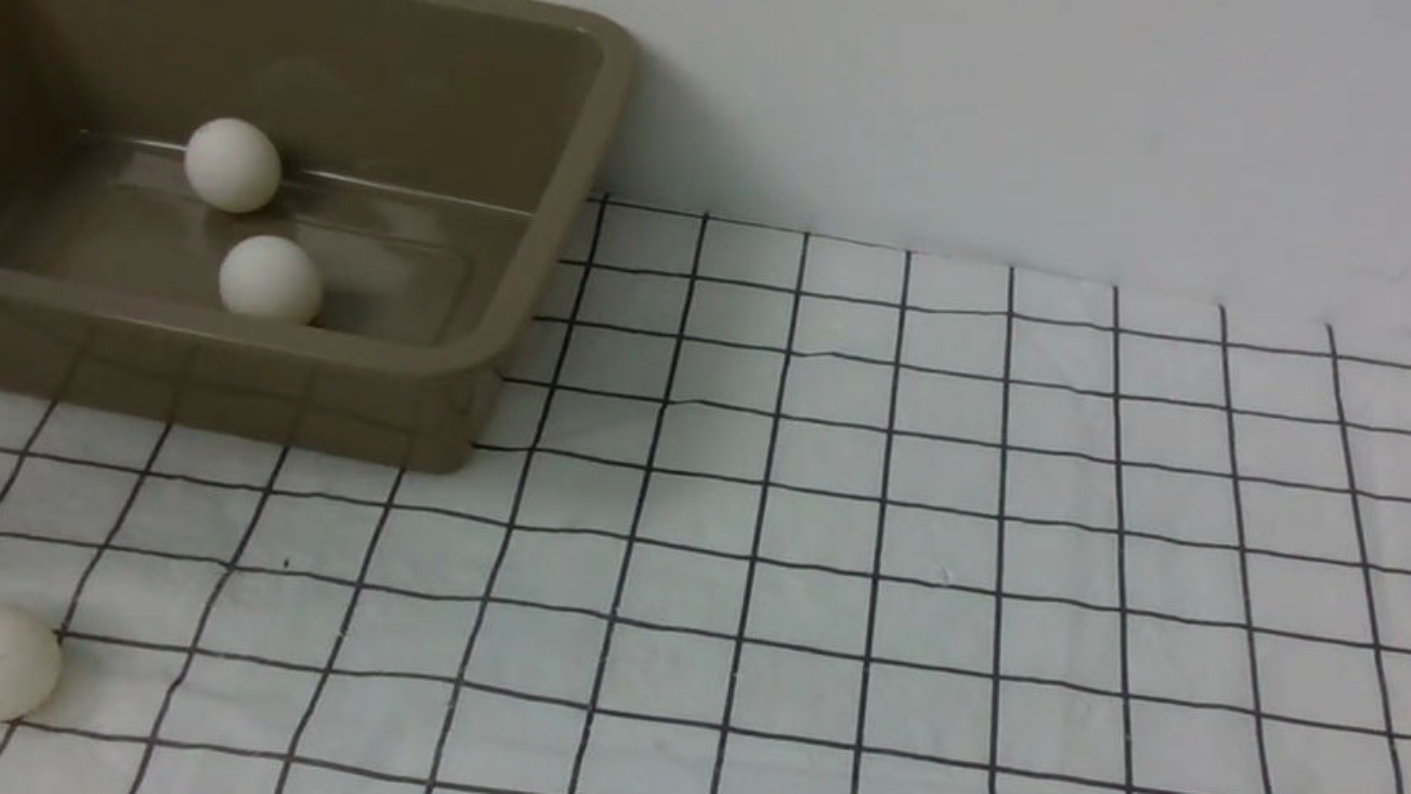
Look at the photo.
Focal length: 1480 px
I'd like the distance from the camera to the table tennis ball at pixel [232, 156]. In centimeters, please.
roughly 65.6 cm
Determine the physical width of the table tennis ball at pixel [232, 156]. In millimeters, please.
roughly 40 mm
